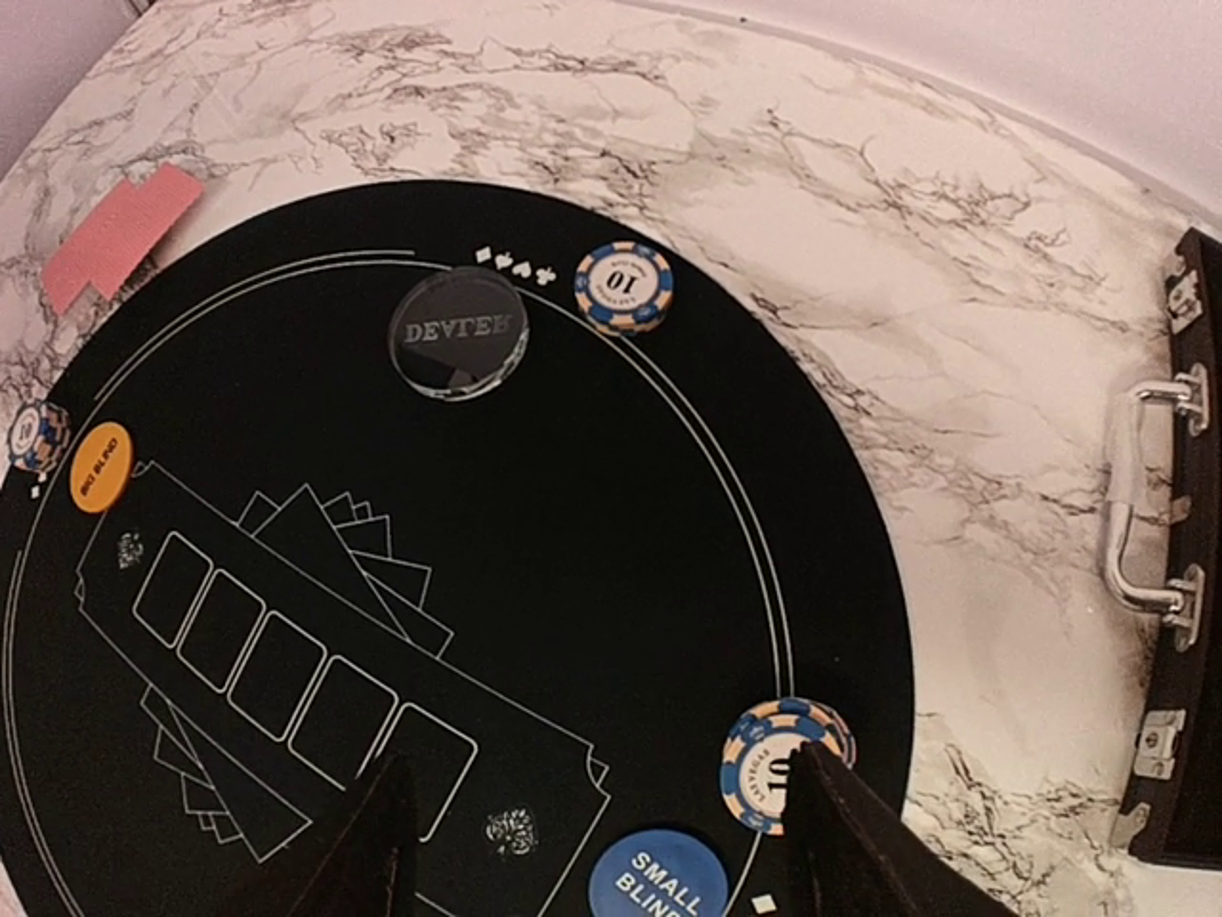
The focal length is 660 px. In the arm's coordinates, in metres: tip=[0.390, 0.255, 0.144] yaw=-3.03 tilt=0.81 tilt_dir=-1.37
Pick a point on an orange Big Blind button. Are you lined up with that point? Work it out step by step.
Orange Big Blind button: pixel (104, 457)
Spot straight below the gripper: (637, 732)
Offset right in the image ≈ -0.268 m
Offset up in the image ≈ 0.114 m
Image right, in the arm's axes = (cos(yaw), sin(yaw)) = (cos(-3.03), sin(-3.03)) = (-0.994, -0.111)
Image up, in the arm's axes = (-sin(yaw), cos(yaw)) = (0.111, -0.994)
Move = offset right × image right + offset up × image up = -0.268 × (-0.994, -0.111) + 0.114 × (0.111, -0.994) = (0.279, -0.084) m
Goal = tip + move = (0.390, 0.255) + (0.279, -0.084) = (0.669, 0.171) m
Length of the move = √(0.279² + (-0.084)²) = 0.291 m
Lined up (within 0.02 m)? 0.291 ≥ 0.02, so no
